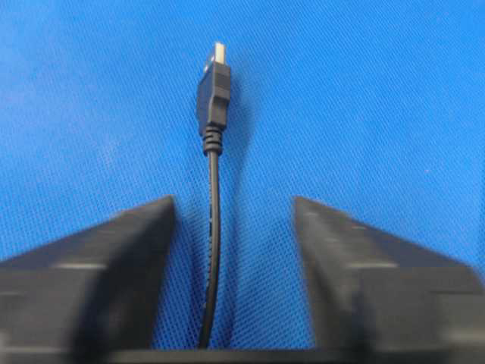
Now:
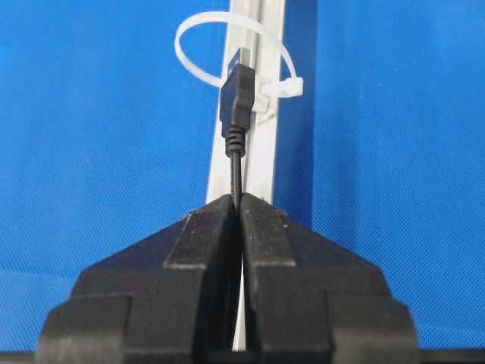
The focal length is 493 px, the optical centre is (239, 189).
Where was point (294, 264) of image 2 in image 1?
on the gripper
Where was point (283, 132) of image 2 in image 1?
out of view
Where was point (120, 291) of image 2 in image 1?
on the gripper
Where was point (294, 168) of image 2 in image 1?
out of view
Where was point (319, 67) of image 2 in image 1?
out of view
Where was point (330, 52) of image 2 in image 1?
out of view
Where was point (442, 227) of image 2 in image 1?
out of view
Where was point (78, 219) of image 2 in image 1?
out of view
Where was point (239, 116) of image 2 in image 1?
moved
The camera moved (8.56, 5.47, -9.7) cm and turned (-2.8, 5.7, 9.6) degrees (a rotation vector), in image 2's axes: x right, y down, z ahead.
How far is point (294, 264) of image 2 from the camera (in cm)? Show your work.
Same point in image 1: it moves with the camera, so can't triangulate
Estimated depth ≈ 9.6 cm
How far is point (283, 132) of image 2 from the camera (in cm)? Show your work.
Same point in image 1: out of view, so can't triangulate
Estimated depth ≈ 26.0 cm
